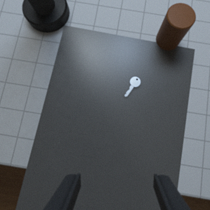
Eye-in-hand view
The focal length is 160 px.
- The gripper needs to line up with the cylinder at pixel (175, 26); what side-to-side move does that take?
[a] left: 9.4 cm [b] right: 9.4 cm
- b
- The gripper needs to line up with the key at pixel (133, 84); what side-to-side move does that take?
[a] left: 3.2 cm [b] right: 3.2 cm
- b
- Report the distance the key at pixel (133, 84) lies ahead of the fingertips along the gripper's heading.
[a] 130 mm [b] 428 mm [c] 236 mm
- c
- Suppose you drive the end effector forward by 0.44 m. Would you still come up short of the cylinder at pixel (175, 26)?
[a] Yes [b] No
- b
